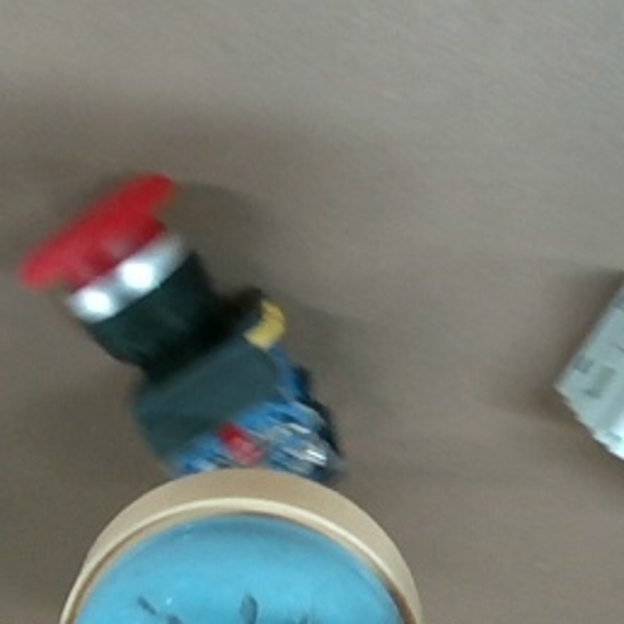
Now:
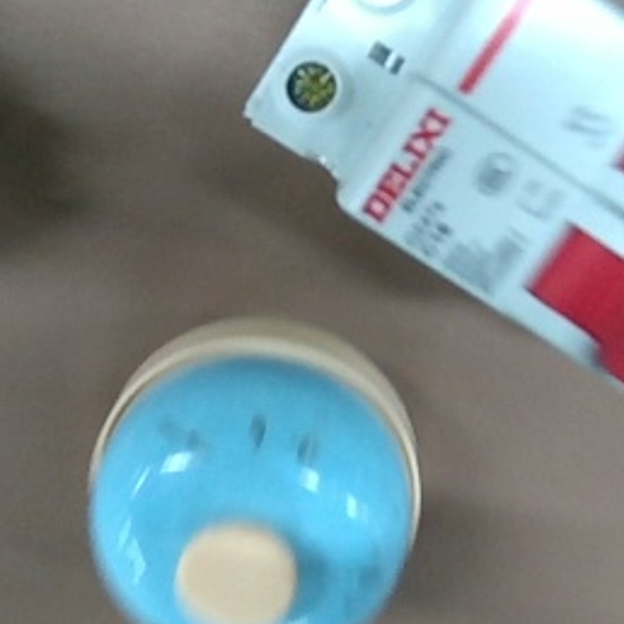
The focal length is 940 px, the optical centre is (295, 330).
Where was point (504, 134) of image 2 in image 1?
out of view
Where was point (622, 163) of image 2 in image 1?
out of view
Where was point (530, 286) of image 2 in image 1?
out of view
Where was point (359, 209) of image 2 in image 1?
out of view
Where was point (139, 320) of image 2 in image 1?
[446, 542]
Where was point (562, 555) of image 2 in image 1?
out of view
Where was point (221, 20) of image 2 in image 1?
[519, 330]
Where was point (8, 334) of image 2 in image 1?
hidden
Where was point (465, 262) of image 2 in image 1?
out of view
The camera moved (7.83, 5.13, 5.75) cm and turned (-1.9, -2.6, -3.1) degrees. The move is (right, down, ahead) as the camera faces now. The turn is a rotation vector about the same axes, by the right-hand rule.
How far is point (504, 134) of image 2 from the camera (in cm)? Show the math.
Same point in image 1: out of view, so can't triangulate
Depth by eye ≈ 10.7 cm
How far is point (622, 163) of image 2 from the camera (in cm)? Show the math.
Same point in image 1: out of view, so can't triangulate
Depth by eye ≈ 10.6 cm
